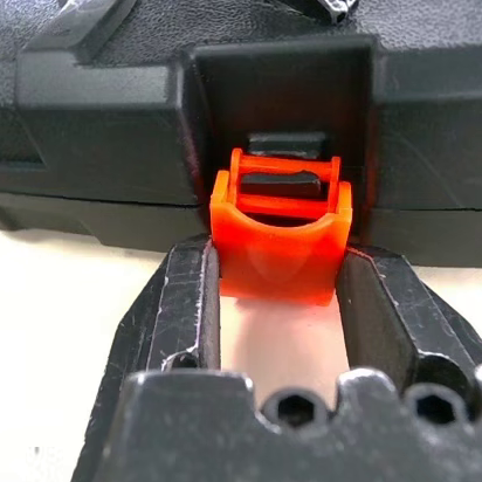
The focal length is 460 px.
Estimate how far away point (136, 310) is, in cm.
7.4
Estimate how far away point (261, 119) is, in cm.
9.8
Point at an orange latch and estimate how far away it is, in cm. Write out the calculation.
Pixel: (280, 235)
Edges: (210, 220), (349, 233)
Apparent size = sqrt((349 - 210)^2 + (233 - 220)^2) = 140 px
Actual size ≈ 2.9 cm
Distance from the camera = focal length * actual size / apparent size = 460 * 2.9 / 140 = 9.5 cm
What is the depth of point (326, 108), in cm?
9.3
